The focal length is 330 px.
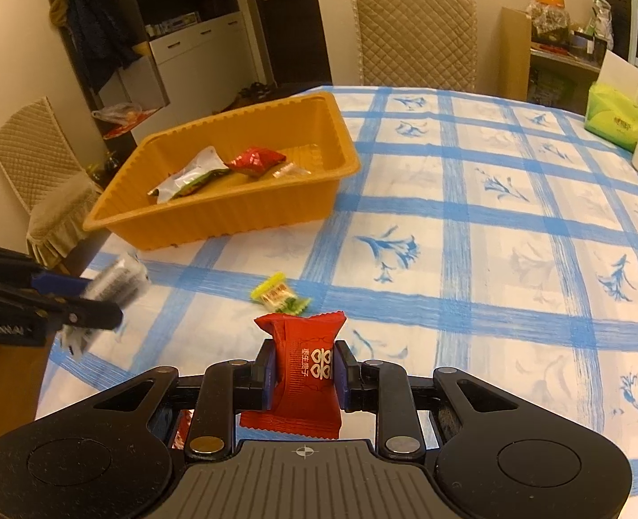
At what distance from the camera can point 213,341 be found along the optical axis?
24.2 cm

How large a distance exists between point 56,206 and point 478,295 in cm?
175.7

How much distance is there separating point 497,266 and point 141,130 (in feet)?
7.16

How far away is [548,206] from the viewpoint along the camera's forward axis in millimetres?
293

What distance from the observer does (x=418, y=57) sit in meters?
0.98

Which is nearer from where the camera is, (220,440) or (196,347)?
(220,440)

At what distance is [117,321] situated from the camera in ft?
0.61

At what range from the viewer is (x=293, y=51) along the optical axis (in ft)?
9.01

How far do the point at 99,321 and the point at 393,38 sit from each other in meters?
1.19

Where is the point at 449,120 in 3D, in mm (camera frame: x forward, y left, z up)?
(446, -197, 209)

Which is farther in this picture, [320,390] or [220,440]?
[320,390]

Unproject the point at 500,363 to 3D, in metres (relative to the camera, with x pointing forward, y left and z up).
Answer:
(0.196, -0.124, -0.069)

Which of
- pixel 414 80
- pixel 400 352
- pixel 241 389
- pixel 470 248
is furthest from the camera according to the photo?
pixel 414 80

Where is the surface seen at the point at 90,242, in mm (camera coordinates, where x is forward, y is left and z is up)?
(1534, 1257, 101)

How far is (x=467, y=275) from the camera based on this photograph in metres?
0.25

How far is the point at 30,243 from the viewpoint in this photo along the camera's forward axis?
1169 millimetres

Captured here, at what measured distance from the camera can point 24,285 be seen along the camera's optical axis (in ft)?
0.57

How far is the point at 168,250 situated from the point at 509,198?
0.36m

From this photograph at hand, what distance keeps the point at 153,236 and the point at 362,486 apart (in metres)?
0.32

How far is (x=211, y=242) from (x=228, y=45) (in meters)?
2.81

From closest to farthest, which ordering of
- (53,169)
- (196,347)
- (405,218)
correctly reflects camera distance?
(196,347)
(405,218)
(53,169)

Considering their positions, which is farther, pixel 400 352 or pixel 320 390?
pixel 400 352

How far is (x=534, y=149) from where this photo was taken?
374mm
